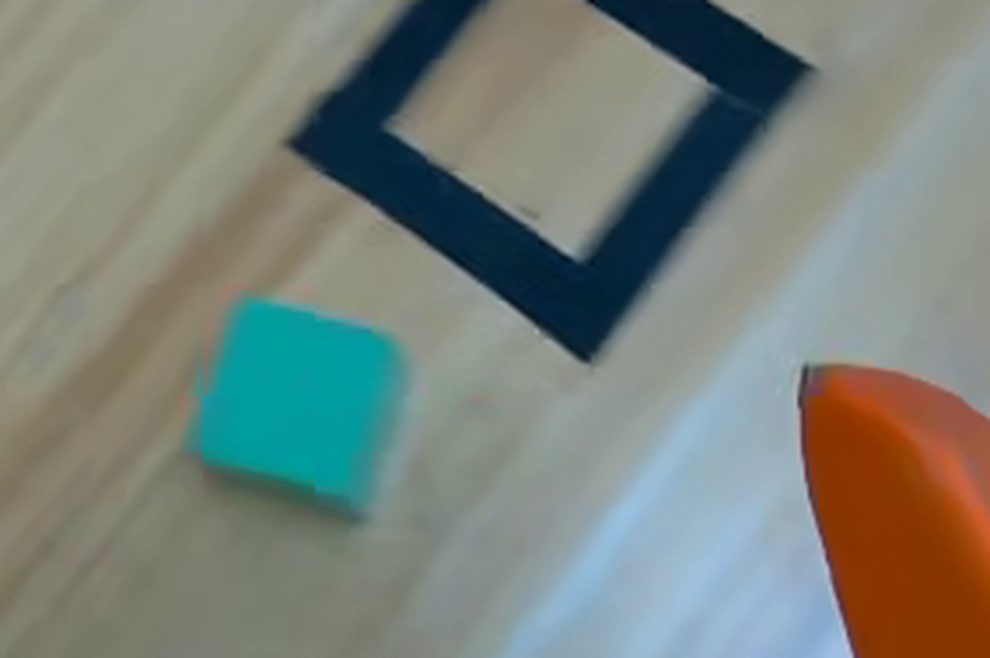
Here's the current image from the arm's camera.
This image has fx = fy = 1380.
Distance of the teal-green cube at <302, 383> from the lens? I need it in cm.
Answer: I'd estimate 31.8 centimeters.
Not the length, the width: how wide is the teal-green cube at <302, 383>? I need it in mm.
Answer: It's about 44 millimeters across.
